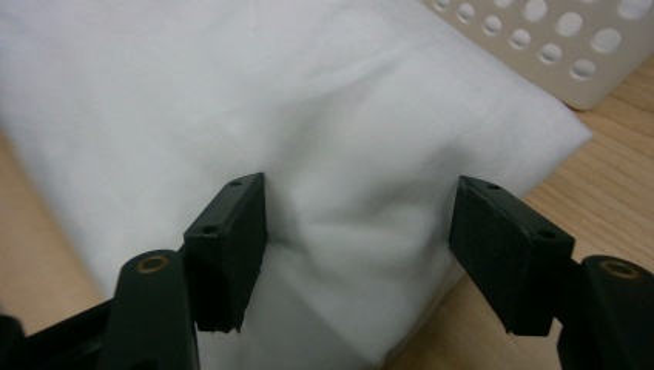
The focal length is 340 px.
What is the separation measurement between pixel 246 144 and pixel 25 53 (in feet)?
0.549

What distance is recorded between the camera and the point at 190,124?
0.145 metres

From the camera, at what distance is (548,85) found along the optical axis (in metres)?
0.167

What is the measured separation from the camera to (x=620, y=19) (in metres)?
0.140

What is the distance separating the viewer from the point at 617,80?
6.00 inches

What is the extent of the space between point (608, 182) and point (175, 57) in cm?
20.8

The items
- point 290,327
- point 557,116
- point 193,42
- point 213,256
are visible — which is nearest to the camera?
point 213,256

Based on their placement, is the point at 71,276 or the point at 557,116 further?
the point at 71,276

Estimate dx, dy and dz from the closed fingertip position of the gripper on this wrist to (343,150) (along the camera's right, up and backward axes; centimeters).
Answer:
(-0.3, 1.8, -0.1)

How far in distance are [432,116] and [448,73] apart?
2.3 centimetres

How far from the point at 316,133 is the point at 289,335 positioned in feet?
0.218

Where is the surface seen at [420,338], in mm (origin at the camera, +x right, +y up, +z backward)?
(38, -63, -136)

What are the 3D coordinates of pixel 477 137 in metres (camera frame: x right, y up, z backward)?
(0.049, 0.015, -0.110)

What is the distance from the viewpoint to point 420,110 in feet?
0.369

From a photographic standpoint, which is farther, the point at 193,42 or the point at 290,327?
the point at 193,42

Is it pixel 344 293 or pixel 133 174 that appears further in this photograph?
pixel 133 174

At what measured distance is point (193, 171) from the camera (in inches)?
5.27

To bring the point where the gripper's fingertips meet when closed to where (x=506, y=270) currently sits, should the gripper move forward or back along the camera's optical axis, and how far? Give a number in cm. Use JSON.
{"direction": "back", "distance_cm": 3.7}

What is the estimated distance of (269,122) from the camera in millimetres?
127

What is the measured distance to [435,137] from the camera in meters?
0.107

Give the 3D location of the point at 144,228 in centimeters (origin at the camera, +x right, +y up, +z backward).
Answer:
(-7.1, -1.7, -12.9)

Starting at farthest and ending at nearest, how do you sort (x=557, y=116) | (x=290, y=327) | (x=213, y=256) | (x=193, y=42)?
(x=193, y=42) > (x=557, y=116) > (x=290, y=327) > (x=213, y=256)

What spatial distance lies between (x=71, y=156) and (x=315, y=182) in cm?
13.4

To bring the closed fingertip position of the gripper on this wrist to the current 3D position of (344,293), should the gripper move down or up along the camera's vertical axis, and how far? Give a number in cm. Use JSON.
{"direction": "down", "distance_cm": 2.5}

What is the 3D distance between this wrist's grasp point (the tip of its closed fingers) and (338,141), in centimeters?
2.2

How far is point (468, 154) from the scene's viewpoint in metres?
0.109

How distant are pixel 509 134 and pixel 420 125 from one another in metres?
0.031
